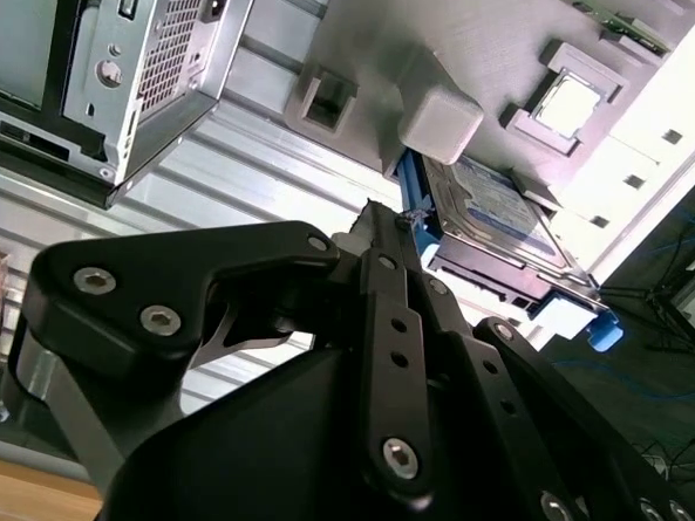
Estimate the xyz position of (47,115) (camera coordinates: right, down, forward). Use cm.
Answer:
(-11.5, -5.6, 17.6)

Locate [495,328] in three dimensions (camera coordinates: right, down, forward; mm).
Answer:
(38, 17, 119)

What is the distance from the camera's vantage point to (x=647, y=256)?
1.300 m

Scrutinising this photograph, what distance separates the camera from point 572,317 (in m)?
0.233

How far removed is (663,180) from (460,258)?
0.247 metres

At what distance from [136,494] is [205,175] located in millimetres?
343

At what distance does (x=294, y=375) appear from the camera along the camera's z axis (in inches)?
3.12

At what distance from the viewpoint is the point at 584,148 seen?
33.7 centimetres

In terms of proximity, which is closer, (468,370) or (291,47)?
(468,370)

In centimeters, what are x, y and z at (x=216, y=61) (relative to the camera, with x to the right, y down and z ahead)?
(-8.9, -13.5, 31.1)

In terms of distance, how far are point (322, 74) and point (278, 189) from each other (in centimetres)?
10.2

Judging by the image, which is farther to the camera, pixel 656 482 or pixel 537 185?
pixel 537 185

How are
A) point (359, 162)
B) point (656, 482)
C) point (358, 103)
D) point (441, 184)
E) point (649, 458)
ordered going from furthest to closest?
point (649, 458)
point (359, 162)
point (358, 103)
point (441, 184)
point (656, 482)

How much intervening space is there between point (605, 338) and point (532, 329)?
0.701ft

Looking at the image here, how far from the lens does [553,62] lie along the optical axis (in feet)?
0.983

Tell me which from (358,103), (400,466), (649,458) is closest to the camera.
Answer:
(400,466)

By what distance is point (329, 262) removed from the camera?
0.115 metres

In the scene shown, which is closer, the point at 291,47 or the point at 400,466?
the point at 400,466

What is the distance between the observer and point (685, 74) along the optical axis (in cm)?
31.7

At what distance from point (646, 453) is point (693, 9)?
1939 millimetres

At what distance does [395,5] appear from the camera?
297 millimetres

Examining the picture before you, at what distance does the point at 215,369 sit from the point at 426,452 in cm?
44.7

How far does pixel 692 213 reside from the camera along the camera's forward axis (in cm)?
122.9
